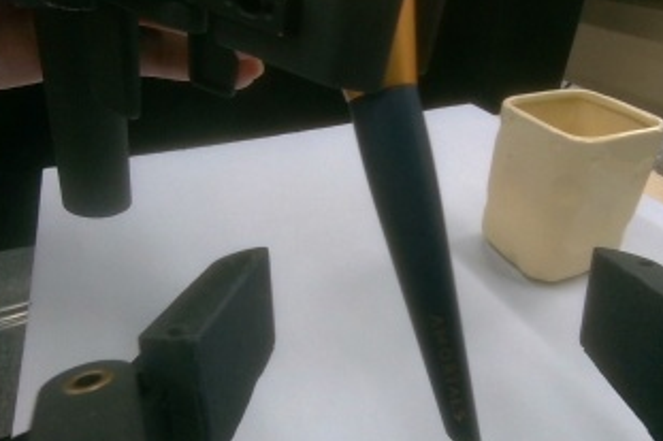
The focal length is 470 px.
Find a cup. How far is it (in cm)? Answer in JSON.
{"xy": [572, 186], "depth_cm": 27.4}
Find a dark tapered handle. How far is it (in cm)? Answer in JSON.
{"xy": [418, 256], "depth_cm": 11.2}
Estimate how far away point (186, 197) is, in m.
0.399
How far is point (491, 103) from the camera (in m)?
1.244
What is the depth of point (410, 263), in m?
0.112
